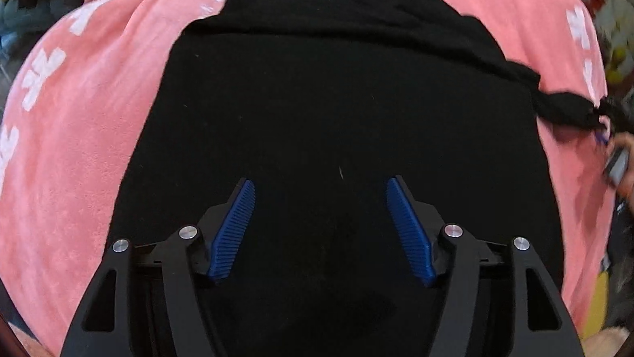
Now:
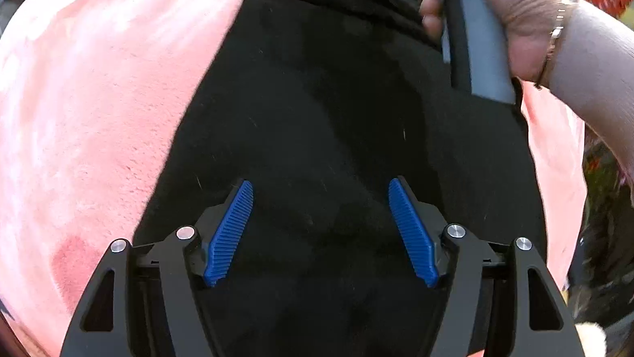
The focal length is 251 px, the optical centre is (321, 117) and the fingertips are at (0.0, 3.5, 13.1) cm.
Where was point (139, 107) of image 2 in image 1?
[99, 173]
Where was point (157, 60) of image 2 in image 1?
[111, 127]
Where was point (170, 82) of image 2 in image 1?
[119, 147]
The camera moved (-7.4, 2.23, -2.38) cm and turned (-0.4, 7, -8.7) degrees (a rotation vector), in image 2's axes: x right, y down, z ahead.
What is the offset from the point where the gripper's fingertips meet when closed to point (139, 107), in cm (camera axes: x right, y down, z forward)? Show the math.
In image 1: (99, 173)
Lens distortion: too large to triangulate
Depth: about 14.1 cm
Right of the camera: about -12.7 cm
Down from the camera: about -0.7 cm
Offset = (right, down, depth) - fingertips = (-12.7, -0.7, 14.1) - (0.0, 3.5, 13.1) = (-12.7, -4.2, 1.0) cm
Between the fingers? no
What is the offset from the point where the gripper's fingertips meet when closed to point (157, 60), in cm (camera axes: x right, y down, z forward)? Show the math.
In image 1: (111, 127)
Lens distortion: too large to triangulate
Depth: about 16.3 cm
Right of the camera: about -12.9 cm
Down from the camera: about -4.5 cm
Offset = (right, down, depth) - fingertips = (-12.9, -4.5, 16.3) - (0.0, 3.5, 13.1) = (-12.9, -8.0, 3.2) cm
Between the fingers? no
